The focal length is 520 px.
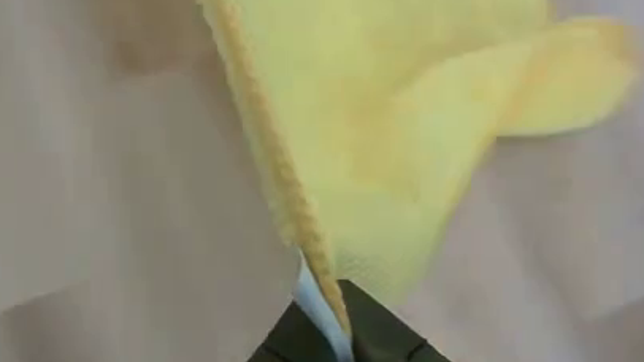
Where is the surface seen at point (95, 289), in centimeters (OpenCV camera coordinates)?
(-10.1, 4.9, 21.8)

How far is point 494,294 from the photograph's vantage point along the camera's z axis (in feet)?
0.832

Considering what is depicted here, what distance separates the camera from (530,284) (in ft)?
0.846

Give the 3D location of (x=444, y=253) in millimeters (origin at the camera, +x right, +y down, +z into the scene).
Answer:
(58, 35, 251)

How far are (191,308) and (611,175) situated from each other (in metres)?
0.219

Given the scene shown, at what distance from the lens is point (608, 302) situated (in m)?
0.265

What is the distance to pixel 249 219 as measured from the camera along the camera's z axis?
0.773 feet

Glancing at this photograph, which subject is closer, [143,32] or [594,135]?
[143,32]

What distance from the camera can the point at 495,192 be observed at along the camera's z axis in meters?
0.261

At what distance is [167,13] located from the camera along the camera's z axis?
241mm

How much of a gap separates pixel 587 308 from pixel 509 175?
0.076 meters

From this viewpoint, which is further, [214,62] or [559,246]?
[559,246]

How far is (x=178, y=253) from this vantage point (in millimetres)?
227

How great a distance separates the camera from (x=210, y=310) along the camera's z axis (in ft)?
0.744

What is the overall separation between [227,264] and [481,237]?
123 mm

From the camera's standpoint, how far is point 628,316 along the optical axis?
26.6cm

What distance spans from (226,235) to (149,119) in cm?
6.4

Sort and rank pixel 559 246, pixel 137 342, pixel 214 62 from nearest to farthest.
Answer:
pixel 137 342, pixel 214 62, pixel 559 246

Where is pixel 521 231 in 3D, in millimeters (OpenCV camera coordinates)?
(97, 25, 261)

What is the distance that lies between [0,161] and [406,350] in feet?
0.705

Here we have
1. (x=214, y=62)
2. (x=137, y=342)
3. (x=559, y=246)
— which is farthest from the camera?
(x=559, y=246)

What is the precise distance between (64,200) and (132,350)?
0.074 metres

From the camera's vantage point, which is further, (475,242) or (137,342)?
(475,242)
